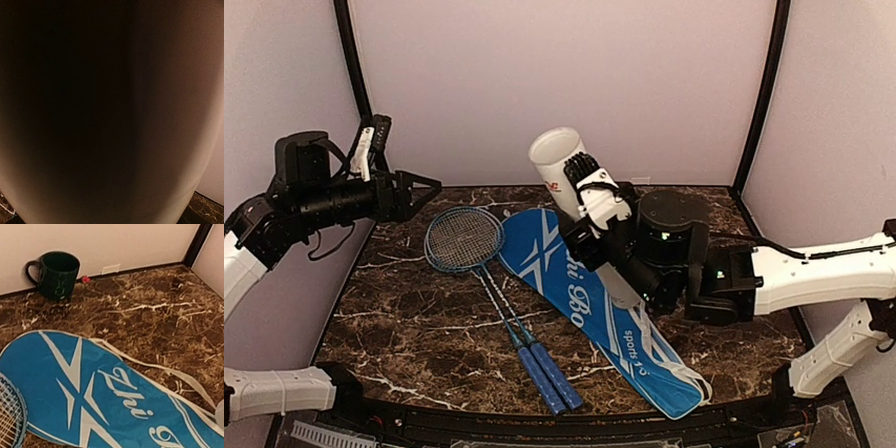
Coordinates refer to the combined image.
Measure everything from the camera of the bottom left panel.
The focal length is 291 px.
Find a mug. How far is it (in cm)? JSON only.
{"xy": [56, 274], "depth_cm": 61.0}
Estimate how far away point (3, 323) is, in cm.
57.3
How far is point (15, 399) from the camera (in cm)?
44.1
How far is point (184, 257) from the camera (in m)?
1.03
